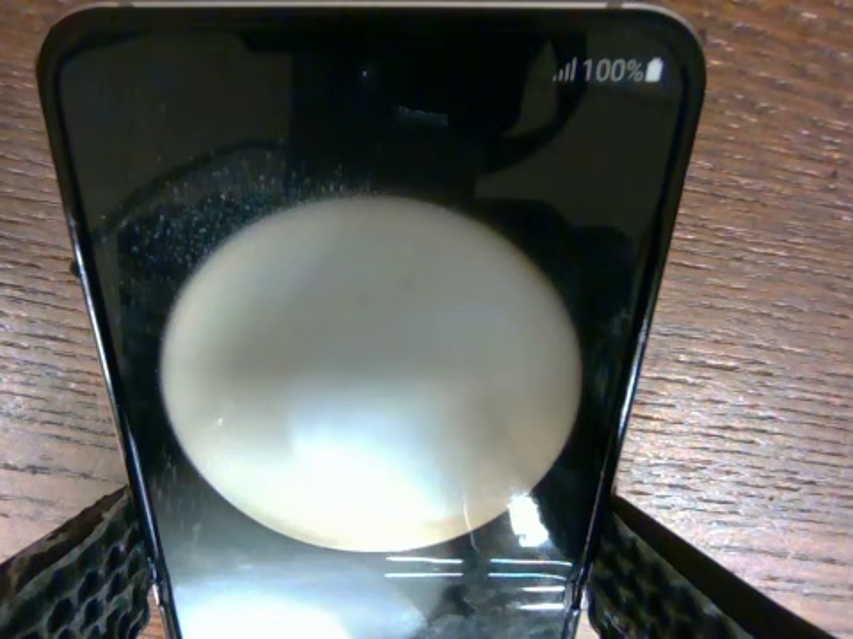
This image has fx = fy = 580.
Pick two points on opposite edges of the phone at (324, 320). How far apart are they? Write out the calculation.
Physical size ≈ 7.1 cm
Edges: (93, 320), (649, 320)
Size in the image = 649 − 93 = 556 px
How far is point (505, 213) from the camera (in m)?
0.07
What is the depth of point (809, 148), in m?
0.07
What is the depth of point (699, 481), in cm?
9.3
